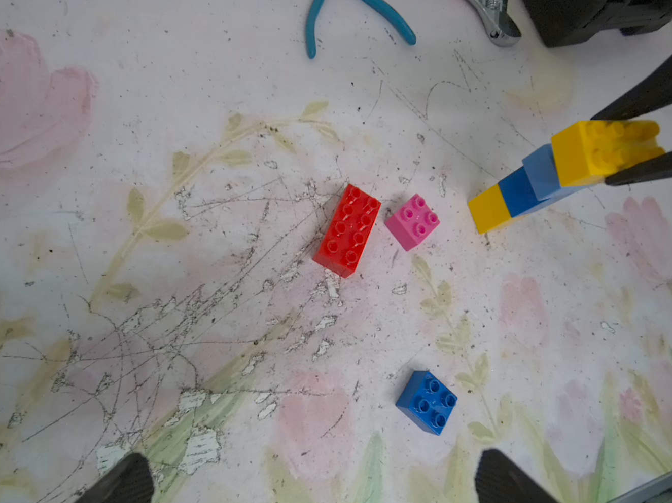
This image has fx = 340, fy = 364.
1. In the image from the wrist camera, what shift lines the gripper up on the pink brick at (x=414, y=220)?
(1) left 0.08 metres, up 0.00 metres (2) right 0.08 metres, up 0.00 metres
2
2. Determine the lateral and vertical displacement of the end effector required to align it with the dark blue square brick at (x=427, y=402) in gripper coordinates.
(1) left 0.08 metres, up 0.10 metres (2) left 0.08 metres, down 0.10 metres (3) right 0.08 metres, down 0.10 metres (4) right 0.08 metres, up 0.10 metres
3
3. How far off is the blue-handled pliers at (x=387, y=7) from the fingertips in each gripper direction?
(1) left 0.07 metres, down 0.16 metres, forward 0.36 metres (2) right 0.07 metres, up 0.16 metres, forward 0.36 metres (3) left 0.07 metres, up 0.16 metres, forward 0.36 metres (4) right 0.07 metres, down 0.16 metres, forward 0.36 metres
2
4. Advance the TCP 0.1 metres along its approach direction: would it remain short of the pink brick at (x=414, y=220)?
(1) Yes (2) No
1
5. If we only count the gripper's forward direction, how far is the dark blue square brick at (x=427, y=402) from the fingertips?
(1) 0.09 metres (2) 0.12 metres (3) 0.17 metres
2
